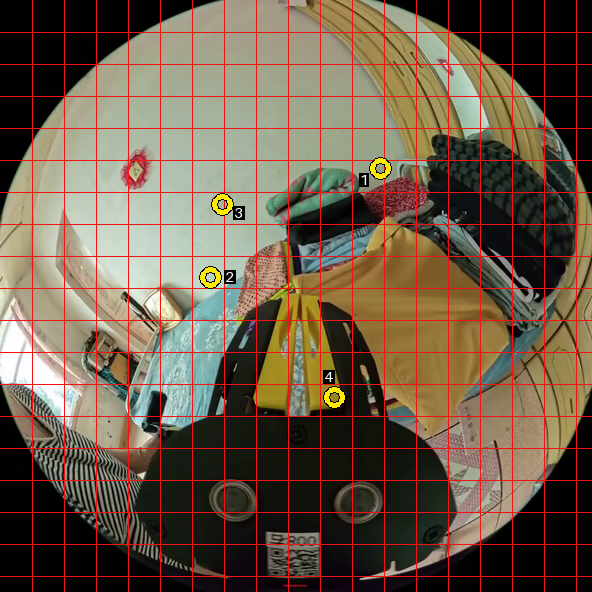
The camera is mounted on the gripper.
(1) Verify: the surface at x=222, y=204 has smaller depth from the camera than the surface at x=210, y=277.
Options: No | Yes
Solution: Yes
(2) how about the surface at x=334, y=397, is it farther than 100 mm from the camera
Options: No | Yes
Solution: No
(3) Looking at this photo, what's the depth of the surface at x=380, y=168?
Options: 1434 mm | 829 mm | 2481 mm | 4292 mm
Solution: 829 mm
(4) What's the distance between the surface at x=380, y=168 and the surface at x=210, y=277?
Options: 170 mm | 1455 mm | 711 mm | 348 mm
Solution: 1455 mm
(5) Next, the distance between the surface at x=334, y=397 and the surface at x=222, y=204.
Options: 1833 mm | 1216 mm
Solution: 1216 mm
